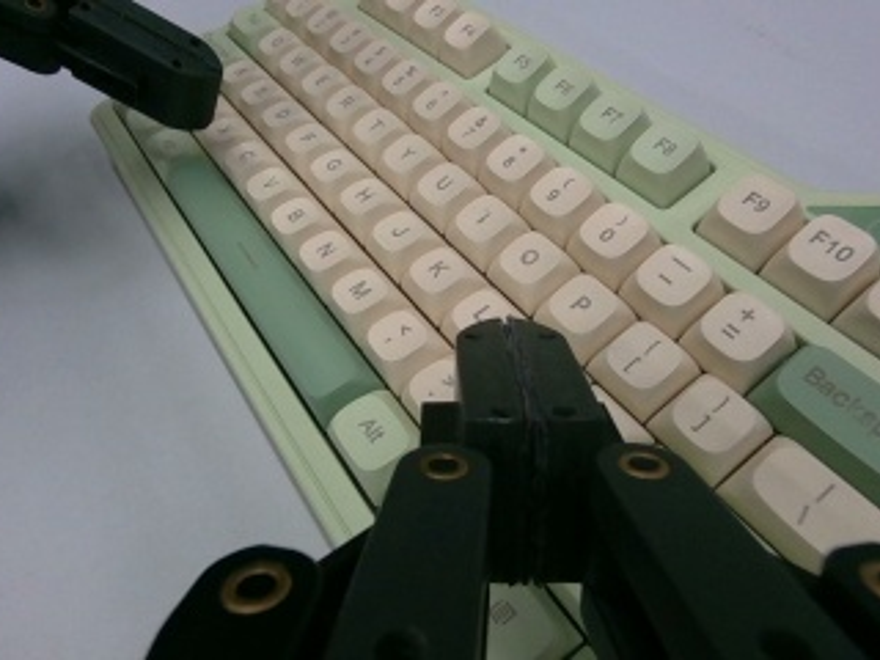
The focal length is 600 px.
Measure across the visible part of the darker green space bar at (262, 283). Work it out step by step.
Actual size ≈ 1.6 cm
Opposite edges: (241, 298), (291, 264)
Size in pixels = sqrt((291 - 241)^2 + (298 - 264)^2) = 60 px
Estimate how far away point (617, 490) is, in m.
0.064
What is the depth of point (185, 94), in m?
0.169
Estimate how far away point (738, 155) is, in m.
0.156
